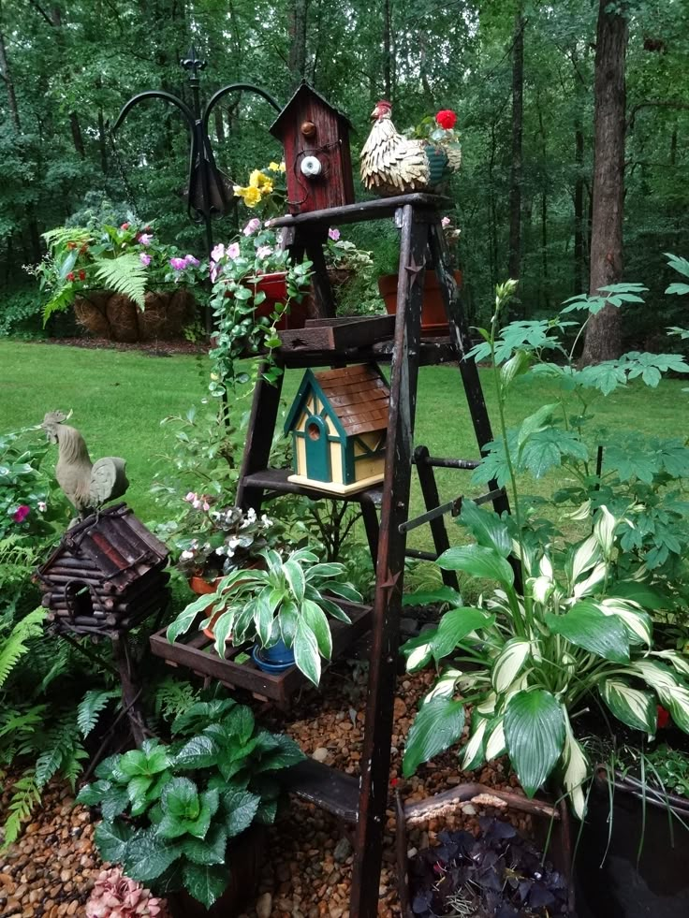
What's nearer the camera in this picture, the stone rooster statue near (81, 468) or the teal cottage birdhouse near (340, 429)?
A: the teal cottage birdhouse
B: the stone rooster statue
A
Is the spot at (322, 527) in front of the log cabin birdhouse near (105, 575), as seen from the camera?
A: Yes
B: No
B
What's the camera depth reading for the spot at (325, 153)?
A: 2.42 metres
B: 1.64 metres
B
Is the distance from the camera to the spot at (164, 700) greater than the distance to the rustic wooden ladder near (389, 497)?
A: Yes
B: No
A
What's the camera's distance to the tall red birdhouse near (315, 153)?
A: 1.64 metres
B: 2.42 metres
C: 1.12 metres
A
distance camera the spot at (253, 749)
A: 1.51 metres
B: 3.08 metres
A
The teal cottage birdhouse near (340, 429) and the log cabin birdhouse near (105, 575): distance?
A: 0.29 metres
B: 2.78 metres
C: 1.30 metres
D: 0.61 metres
D
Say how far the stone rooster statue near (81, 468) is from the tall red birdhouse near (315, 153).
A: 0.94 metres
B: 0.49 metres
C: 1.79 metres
A
